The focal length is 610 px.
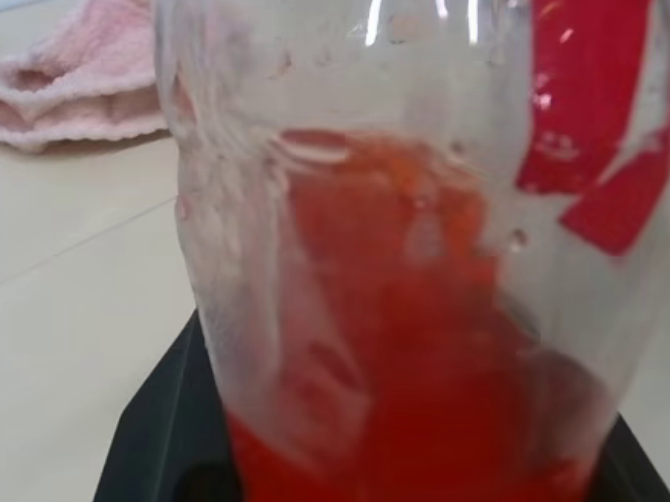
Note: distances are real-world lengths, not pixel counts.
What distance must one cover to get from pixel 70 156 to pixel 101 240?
0.295 ft

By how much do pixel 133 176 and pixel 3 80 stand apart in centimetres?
11.2

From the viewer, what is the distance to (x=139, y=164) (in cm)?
31.8

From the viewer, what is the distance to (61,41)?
1.125 ft

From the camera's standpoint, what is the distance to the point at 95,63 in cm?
33.2

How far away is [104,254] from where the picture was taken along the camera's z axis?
25.6cm

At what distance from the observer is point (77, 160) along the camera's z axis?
0.324 meters

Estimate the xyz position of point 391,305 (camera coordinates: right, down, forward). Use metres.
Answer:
(0.007, 0.007, 0.083)

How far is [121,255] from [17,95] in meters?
0.133

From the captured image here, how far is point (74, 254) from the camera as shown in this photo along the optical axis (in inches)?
10.13

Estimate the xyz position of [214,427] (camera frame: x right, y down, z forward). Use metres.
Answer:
(-0.013, 0.019, 0.064)

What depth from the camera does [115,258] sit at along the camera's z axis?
253mm

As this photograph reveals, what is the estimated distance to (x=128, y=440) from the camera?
64mm

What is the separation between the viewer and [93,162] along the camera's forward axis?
322mm

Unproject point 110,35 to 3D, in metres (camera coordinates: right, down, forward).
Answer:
(-0.136, -0.130, 0.351)
